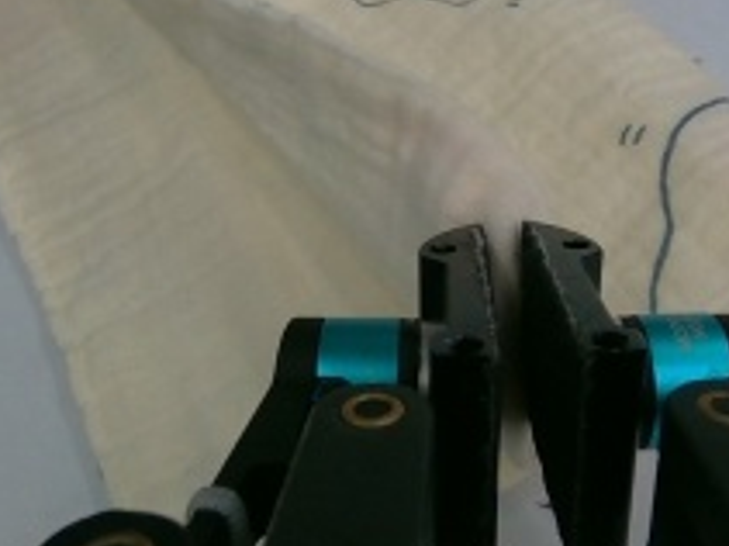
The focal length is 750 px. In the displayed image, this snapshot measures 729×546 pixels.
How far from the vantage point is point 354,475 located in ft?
0.200

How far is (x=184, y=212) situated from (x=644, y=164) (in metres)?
0.104

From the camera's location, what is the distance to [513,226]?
0.122 metres

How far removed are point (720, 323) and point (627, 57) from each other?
0.103 m

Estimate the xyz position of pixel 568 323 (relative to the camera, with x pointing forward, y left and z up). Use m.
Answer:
(0.081, -0.022, -0.005)

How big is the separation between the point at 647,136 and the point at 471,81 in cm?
4.4

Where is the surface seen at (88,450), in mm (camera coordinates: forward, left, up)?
(152, 54, -35)

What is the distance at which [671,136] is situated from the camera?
155 millimetres

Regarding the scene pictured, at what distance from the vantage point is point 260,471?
0.073 metres

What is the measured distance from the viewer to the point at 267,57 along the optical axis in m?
0.176

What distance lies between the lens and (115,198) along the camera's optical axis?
0.185 meters

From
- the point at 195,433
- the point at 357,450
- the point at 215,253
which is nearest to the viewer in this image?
the point at 357,450

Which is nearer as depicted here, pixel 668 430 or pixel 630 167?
pixel 668 430

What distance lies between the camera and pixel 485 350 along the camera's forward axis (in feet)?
0.253

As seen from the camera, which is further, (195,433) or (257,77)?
(257,77)

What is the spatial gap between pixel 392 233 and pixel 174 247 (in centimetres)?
5.2

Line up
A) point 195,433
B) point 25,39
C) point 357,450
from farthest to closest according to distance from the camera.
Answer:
point 25,39 > point 195,433 > point 357,450

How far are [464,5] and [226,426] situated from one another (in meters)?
0.118

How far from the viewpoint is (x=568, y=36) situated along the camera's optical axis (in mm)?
173

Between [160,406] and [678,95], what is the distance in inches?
5.02

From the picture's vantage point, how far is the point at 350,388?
0.073 m

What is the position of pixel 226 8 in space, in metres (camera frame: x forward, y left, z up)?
(0.182, 0.033, 0.063)

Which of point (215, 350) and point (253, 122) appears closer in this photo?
point (215, 350)
